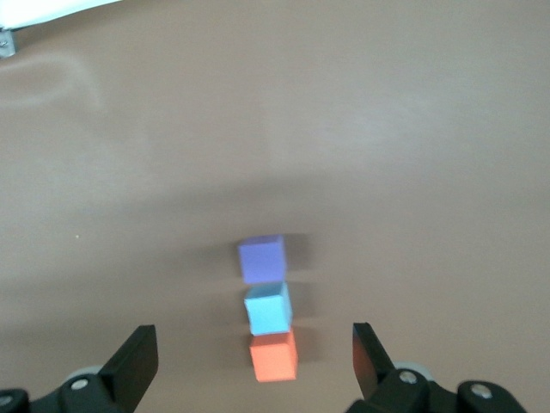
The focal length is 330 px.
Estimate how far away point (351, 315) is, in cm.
56.2
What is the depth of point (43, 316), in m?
0.639
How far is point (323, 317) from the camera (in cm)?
56.9
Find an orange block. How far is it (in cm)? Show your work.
Position in the image: (273, 353)
Edge pixels: (270, 335), (279, 380)
Size in pixels = sqrt((279 - 270)^2 + (380 - 335)^2) = 46 px
True size: about 7.1 cm
Distance = focal length * true size / size in pixels = 330 * 7.1 / 46 = 50.9 cm
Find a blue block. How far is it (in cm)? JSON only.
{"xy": [266, 300], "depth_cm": 51.4}
